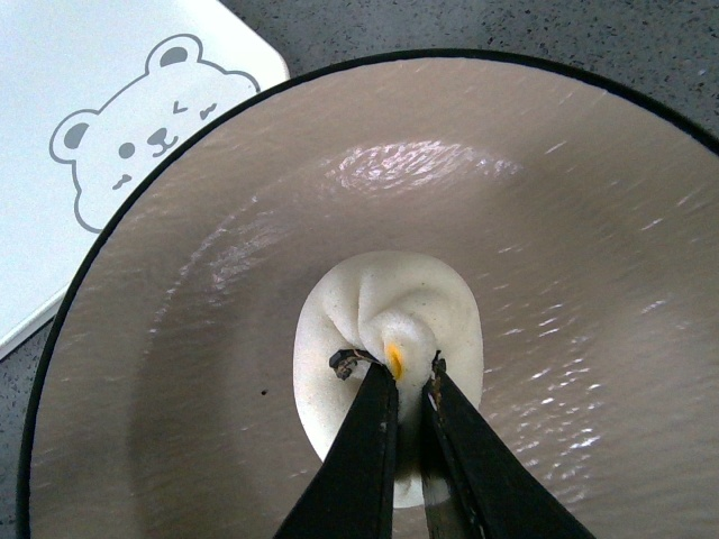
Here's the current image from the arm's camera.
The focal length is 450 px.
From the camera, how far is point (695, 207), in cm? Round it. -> Roughly 12 cm.
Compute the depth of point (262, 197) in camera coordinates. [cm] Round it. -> 16 cm, roughly.
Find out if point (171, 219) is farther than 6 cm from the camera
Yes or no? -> Yes.
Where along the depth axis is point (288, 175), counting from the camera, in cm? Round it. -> 16 cm.
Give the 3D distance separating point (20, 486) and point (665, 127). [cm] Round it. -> It's about 21 cm.
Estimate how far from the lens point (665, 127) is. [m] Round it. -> 0.13 m, roughly.
